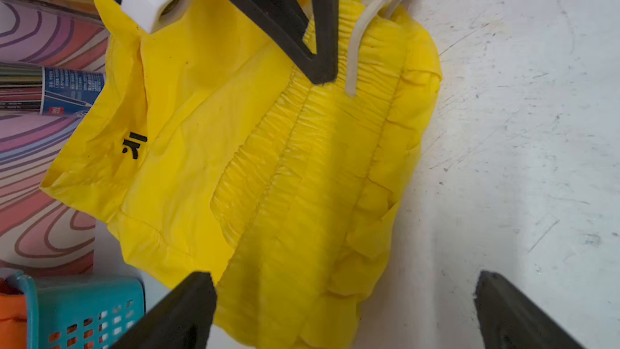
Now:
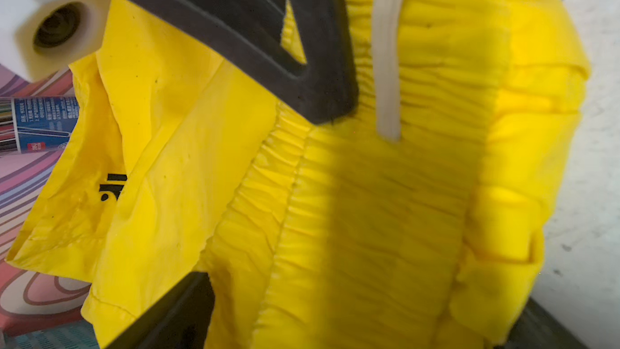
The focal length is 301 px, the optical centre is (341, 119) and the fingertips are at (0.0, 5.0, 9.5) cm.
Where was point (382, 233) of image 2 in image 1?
[341, 137]
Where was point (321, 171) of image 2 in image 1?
[315, 106]
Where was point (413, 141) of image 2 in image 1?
[360, 97]
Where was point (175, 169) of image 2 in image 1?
[207, 118]
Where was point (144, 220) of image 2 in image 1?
[175, 155]
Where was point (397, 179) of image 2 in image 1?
[351, 114]
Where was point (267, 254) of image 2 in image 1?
[276, 152]
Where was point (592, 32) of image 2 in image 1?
[462, 62]
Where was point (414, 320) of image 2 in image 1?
[352, 179]
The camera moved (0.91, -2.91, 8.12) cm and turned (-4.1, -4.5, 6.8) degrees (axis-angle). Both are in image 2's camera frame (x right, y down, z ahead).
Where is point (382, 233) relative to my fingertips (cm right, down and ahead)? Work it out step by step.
Match in image 1: (341, 137)
Lens distortion: small
Without the rotation = (341, 137) rotated by (4.1, 4.5, -6.8) degrees = (365, 114)
Disparity in y = 114 - 233 = -119 px
Pixels from centre = 114 - 119 = -5 px
Depth = (focal length × move down - pixels from centre × move ahead) / disparity = (301 × (-2.91) - (-5) × 8.12) / (-119) = (-875.91 - (-40.6)) / (-119) = -835.31 / (-119) = 7.0 cm
Right of the camera ≈ 0.9 cm
Down from the camera ≈ 2.5 cm
Offset = (right, down, depth) - fingertips = (0.9, 2.5, 7.0) - (0.0, 5.0, 9.5) = (0.9, -2.5, -2.5) cm
Is that point where the fingertips would close? no
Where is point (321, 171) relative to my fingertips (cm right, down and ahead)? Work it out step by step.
Match in image 1: (315, 106)
Lens distortion: small
Without the rotation = (315, 106) rotated by (4.1, 4.5, -6.8) degrees = (336, 86)
Disparity in y = 86 - 171 = -85 px
Pixels from centre = 86 - 119 = -33 px
Depth = (focal length × move down - pixels from centre × move ahead) / disparity = (301 × (-2.91) - (-33) × 8.12) / (-85) = (-875.91 - (-267.96)) / (-85) = -607.95 / (-85) = 7.2 cm
Right of the camera = (x - centre x) × depth / focal length = (321 - 341) × 7.2 / 301 = -0.5 cm
Down from the camera = (y - centre y) × depth / focal length = (171 - 119) × 7.2 / 301 = 1.2 cm
Offset = (right, down, depth) - fingertips = (-0.5, 1.2, 7.2) - (0.0, 5.0, 9.5) = (-0.5, -3.8, -2.3) cm
Is that point where the fingertips would close? no
